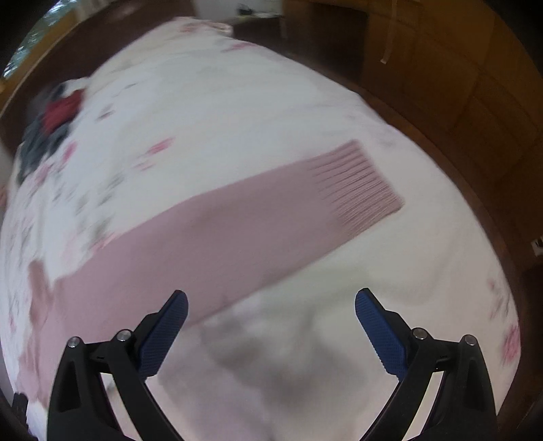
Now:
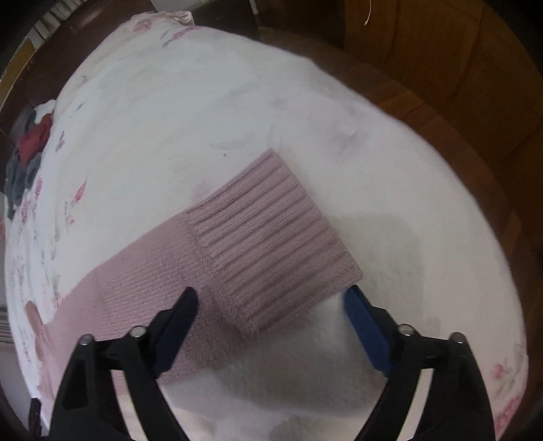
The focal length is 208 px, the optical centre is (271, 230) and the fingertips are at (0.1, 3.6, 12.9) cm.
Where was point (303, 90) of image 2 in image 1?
[361, 113]
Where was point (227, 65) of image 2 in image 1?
[302, 84]
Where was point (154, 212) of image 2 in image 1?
[275, 159]
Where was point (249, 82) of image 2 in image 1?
[322, 100]
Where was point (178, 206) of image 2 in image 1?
[296, 158]
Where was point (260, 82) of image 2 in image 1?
[330, 102]
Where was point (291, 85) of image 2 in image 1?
[354, 109]
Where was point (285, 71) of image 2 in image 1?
[348, 99]
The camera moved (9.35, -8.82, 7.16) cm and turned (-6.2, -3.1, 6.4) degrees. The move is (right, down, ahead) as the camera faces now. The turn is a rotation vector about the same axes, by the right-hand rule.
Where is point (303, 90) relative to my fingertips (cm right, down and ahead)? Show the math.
Match in image 1: (361, 113)
Lens distortion: too large to triangulate
Estimated depth ~ 14.7 cm
Right of the camera ~ 2.7 cm
Down from the camera ~ -12.0 cm
Offset = (right, down, depth) - fingertips = (2.7, -12.0, 14.7) - (0.1, 3.6, 12.9) = (2.6, -15.6, 1.8) cm
Is that point where the fingertips would close? no
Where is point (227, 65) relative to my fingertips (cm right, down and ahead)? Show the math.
Match in image 1: (302, 84)
Lens distortion: too large to triangulate
Estimated depth ~ 18.4 cm
Right of the camera ~ -5.2 cm
Down from the camera ~ -19.4 cm
Offset = (right, down, depth) - fingertips = (-5.2, -19.4, 18.4) - (0.1, 3.6, 12.9) = (-5.3, -23.0, 5.5) cm
Is that point where the fingertips would close? no
